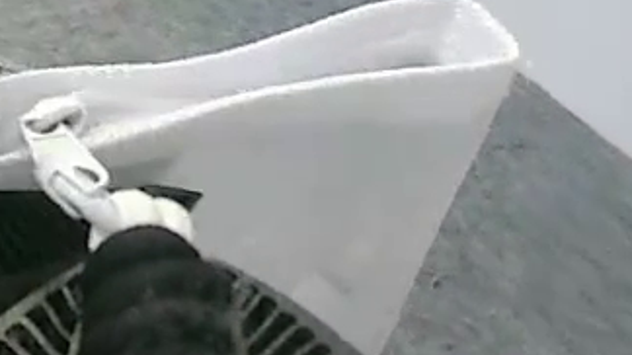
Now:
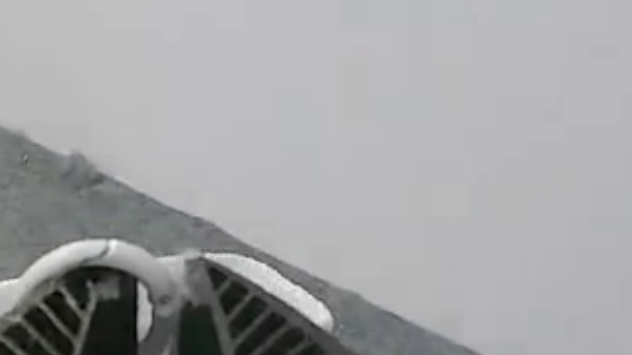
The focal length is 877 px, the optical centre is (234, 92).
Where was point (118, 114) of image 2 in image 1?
out of view
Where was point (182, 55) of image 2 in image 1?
out of view
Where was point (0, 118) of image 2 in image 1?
out of view
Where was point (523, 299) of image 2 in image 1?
out of view
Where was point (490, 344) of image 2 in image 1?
out of view
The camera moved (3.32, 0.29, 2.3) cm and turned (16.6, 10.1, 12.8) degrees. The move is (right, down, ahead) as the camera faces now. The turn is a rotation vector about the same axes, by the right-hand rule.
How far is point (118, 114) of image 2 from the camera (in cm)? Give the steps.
Match in image 1: out of view, so can't triangulate
Estimated depth ≈ 60.6 cm
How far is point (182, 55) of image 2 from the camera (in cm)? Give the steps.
Match in image 1: out of view, so can't triangulate
Estimated depth ≈ 56.5 cm
